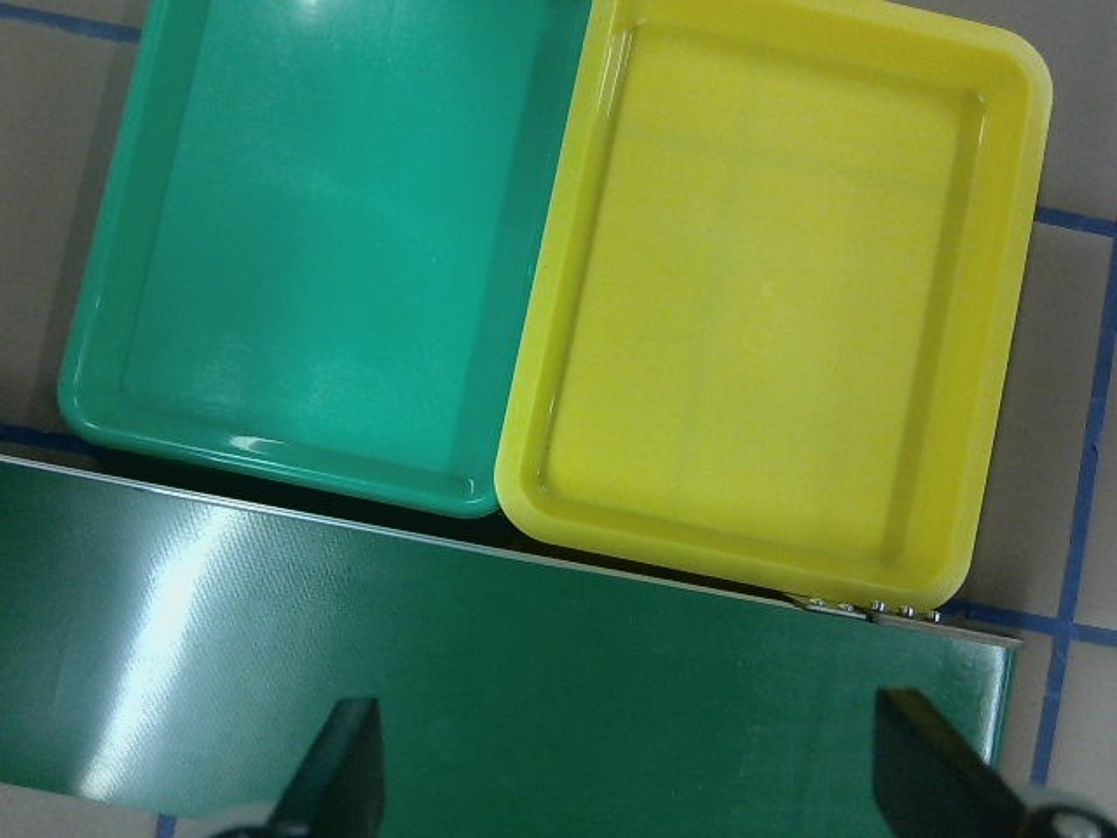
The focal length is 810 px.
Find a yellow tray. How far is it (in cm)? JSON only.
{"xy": [761, 362], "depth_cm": 46.6}
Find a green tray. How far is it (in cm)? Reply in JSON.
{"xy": [311, 262], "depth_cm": 46.2}
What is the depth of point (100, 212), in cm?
44.0
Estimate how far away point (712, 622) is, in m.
0.394
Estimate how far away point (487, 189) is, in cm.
46.7
